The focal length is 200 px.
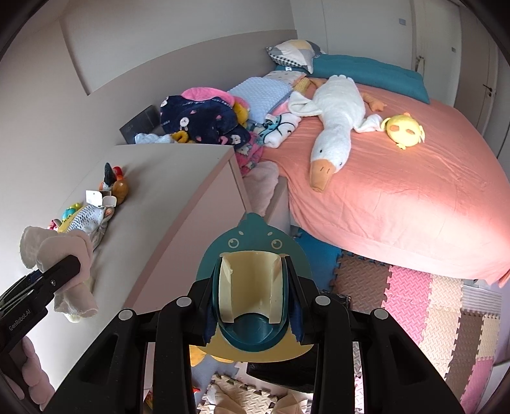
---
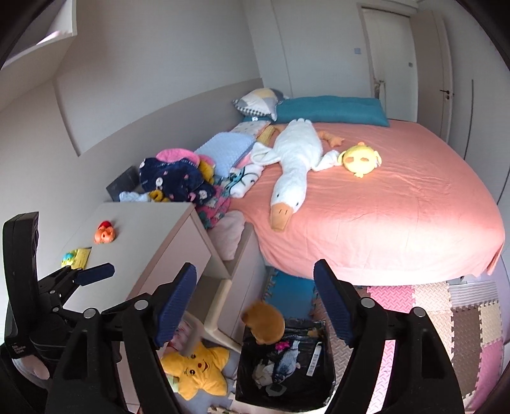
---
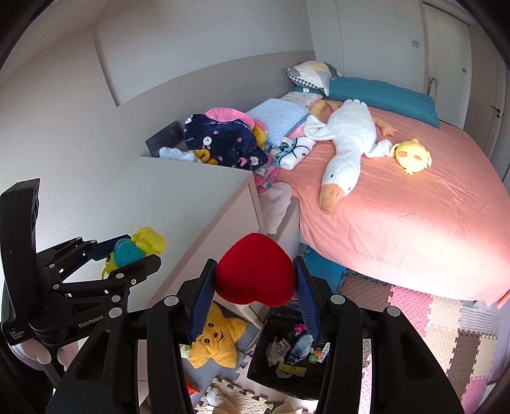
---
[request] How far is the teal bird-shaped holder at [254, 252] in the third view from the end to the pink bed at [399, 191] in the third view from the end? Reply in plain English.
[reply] 705 mm or so.
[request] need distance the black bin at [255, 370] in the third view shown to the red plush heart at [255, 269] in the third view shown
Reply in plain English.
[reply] Around 679 mm, point to point.
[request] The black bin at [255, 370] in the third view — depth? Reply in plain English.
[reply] Close to 535 mm.
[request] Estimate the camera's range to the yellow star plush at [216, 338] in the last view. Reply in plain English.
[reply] About 744 mm.
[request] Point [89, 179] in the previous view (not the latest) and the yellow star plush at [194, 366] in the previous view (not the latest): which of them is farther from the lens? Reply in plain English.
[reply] The more distant is the yellow star plush at [194, 366] in the previous view (not the latest).
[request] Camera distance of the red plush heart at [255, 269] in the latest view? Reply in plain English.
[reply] 105 mm or so.
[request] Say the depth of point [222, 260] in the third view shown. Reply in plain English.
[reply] About 110 mm from the camera.
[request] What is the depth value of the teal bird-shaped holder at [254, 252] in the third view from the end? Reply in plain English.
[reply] 95 mm, roughly.
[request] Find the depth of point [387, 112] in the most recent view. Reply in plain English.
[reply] The depth is 1183 mm.
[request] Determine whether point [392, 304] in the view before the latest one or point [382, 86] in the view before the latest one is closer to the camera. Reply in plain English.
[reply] The nearer one is point [392, 304] in the view before the latest one.
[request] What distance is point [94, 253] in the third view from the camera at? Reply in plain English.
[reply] Maybe 152 mm.
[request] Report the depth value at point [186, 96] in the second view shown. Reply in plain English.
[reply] Approximately 1022 mm.
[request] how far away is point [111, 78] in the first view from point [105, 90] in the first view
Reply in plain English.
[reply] Best guess: 48 mm.
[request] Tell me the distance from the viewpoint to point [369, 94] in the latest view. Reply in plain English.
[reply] It's 1213 mm away.
